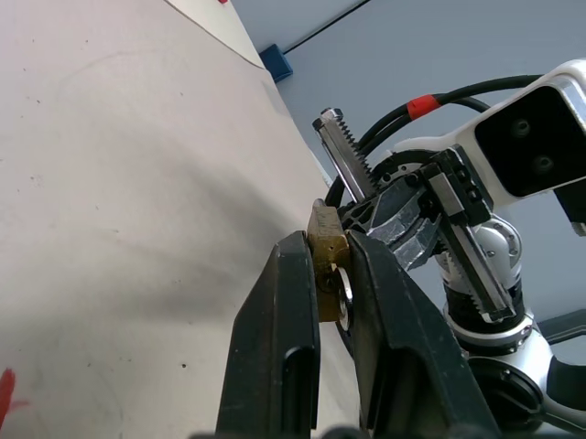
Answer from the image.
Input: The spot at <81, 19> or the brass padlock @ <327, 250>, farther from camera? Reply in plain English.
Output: Looking at the spot at <81, 19> and the brass padlock @ <327, 250>, the one further back is the spot at <81, 19>.
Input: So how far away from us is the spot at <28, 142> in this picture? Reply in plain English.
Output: The depth of the spot at <28, 142> is 0.121 metres.
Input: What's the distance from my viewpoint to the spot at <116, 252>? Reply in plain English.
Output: In camera coordinates, the spot at <116, 252> has a depth of 0.133 metres.
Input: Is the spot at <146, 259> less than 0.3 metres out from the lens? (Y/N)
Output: Y
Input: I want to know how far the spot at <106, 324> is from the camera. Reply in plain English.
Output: The range from the camera to the spot at <106, 324> is 0.116 metres.
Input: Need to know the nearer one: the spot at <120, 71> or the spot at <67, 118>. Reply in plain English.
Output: Of the spot at <120, 71> and the spot at <67, 118>, the one in front from the camera's view is the spot at <67, 118>.
